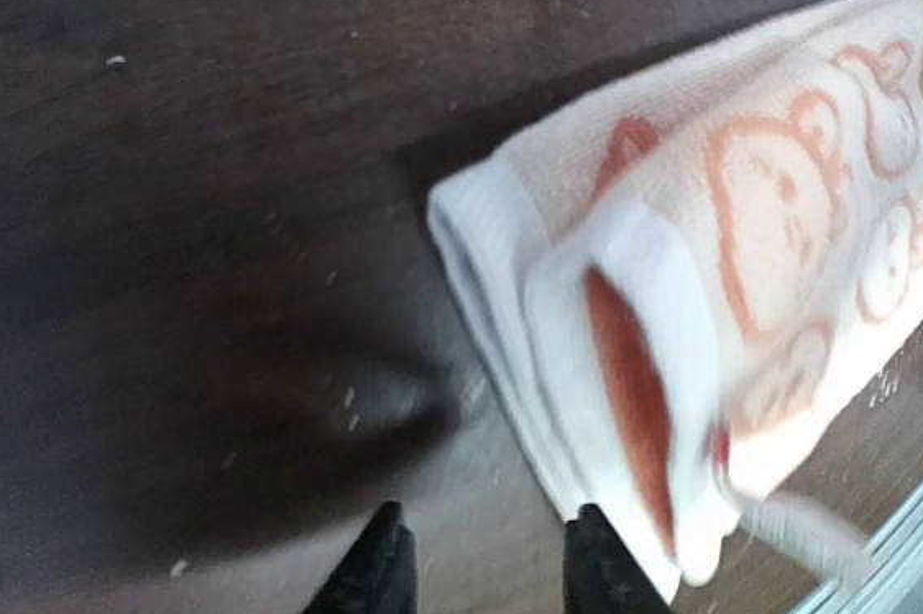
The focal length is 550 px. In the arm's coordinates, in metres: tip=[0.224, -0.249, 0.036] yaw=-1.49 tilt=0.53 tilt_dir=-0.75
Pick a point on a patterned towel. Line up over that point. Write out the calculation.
Patterned towel: at (702, 252)
Spot straight below the gripper: (442, 470)
Error right in the image ≈ 0.030 m
Error up in the image ≈ 0.053 m
Image right, in the arm's axes = (cos(yaw), sin(yaw)) = (cos(-1.49), sin(-1.49)) = (0.081, -0.997)
Image up, in the arm's axes = (-sin(yaw), cos(yaw)) = (0.997, 0.081)
Move = error right × image right + error up × image up = 0.030 × (0.081, -0.997) + 0.053 × (0.997, 0.081) = (0.055, -0.026) m
Target = tip + move = (0.224, -0.249) + (0.055, -0.026) = (0.279, -0.275) m
Distance to move = √(0.055² + (-0.026)²) = 0.061 m
Lined up before the move (within 0.02 m)? 0.061 ≥ 0.02, so no
